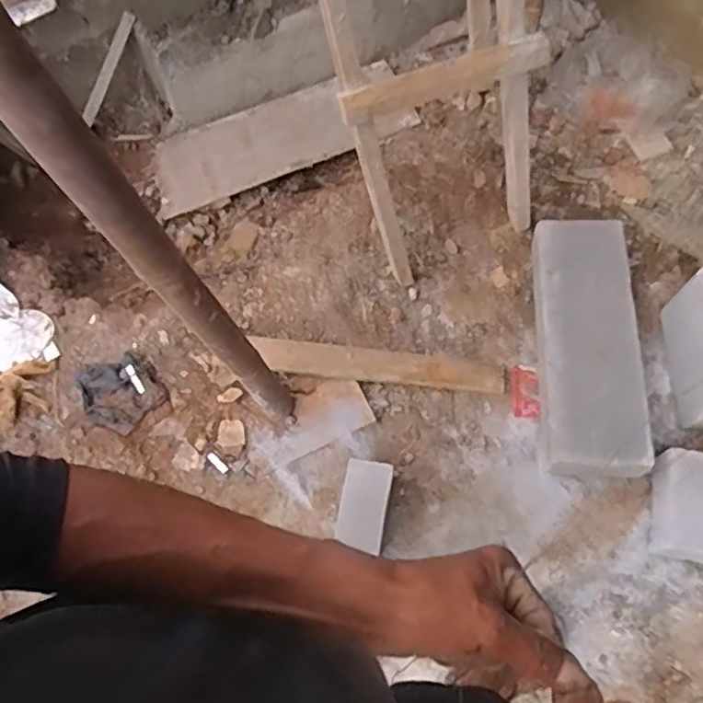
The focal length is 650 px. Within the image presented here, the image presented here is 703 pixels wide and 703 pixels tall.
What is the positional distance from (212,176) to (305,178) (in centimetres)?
28.8

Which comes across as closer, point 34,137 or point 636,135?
point 34,137

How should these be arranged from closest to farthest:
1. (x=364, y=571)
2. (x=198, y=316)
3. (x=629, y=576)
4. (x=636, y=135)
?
(x=364, y=571), (x=198, y=316), (x=629, y=576), (x=636, y=135)

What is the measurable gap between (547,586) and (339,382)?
0.624 meters

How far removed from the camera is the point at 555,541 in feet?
4.536

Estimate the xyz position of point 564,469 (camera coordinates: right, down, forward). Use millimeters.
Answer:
(448, 249, 1373)

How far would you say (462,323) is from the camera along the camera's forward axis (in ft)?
5.259

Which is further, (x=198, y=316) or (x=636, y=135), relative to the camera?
(x=636, y=135)

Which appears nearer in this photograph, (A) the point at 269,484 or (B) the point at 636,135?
(A) the point at 269,484

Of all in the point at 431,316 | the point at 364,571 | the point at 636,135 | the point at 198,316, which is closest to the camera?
the point at 364,571

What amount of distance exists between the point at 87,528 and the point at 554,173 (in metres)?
1.784

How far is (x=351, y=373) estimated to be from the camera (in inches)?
59.64

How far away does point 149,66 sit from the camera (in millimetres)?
2014

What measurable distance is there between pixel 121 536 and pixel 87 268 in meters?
1.743

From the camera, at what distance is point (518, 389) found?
150.7cm

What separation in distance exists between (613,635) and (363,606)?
3.817ft

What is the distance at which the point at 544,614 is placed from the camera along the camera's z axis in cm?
38.9

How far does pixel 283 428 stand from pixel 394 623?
1.134 m

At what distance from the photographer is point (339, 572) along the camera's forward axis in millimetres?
380

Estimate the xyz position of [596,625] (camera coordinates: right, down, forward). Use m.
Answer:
(0.500, 0.558, 1.331)

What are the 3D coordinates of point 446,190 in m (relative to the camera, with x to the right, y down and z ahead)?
(0.269, -0.457, 1.846)

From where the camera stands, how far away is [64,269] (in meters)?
1.835

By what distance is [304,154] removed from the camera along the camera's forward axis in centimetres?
202.8
